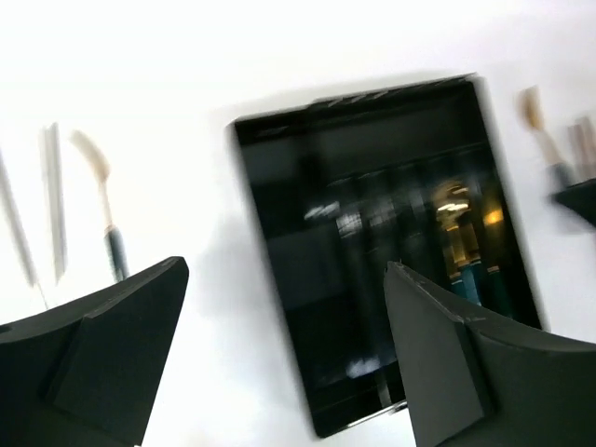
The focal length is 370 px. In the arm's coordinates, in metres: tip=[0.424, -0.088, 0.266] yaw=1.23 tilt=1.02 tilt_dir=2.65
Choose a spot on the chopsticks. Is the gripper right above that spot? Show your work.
Chopsticks: at (53, 209)
Where the gripper would land: (236, 269)
Gap right in the image ≈ -0.180 m
Gap up in the image ≈ 0.055 m
Image right, in the arm's axes = (cos(yaw), sin(yaw)) = (cos(1.23), sin(1.23)) = (0.334, 0.942)
Image up, in the arm's axes = (-sin(yaw), cos(yaw)) = (-0.942, 0.334)
Move = gap right · image right + gap up · image up = -0.180 · (0.334, 0.942) + 0.055 · (-0.942, 0.334) = (-0.112, -0.151) m
Goal = tip + move = (0.424, -0.088) + (-0.112, -0.151) = (0.312, -0.239) m
Length of the move = √((-0.112)² + (-0.151)²) = 0.188 m
Lined up (within 0.02 m)? 0.188 ≥ 0.02, so no
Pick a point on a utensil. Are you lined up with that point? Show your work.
Utensil: at (102, 186)
Where the gripper would land: (236, 269)
Gap right in the image ≈ -0.137 m
Gap up in the image ≈ 0.081 m
Image right, in the arm's axes = (cos(yaw), sin(yaw)) = (cos(1.23), sin(1.23)) = (0.334, 0.942)
Image up, in the arm's axes = (-sin(yaw), cos(yaw)) = (-0.942, 0.334)
Move = gap right · image right + gap up · image up = -0.137 · (0.334, 0.942) + 0.081 · (-0.942, 0.334) = (-0.122, -0.102) m
Goal = tip + move = (0.424, -0.088) + (-0.122, -0.102) = (0.302, -0.190) m
Length of the move = √((-0.122)² + (-0.102)²) = 0.159 m
Lined up (within 0.02 m)? 0.159 ≥ 0.02, so no
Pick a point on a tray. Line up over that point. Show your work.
Tray: at (317, 279)
Where the gripper would land: (236, 269)
Gap right in the image ≈ 0.090 m
Gap up in the image ≈ -0.011 m
Image right, in the arm's axes = (cos(yaw), sin(yaw)) = (cos(1.23), sin(1.23)) = (0.334, 0.942)
Image up, in the arm's axes = (-sin(yaw), cos(yaw)) = (-0.942, 0.334)
Move = gap right · image right + gap up · image up = 0.090 · (0.334, 0.942) + (-0.011) · (-0.942, 0.334) = (0.040, 0.081) m
Goal = tip + move = (0.424, -0.088) + (0.040, 0.081) = (0.464, -0.007) m
Length of the move = √(0.040² + 0.081²) = 0.090 m
Lined up before moving (within 0.02 m)? 0.090 ≥ 0.02, so no
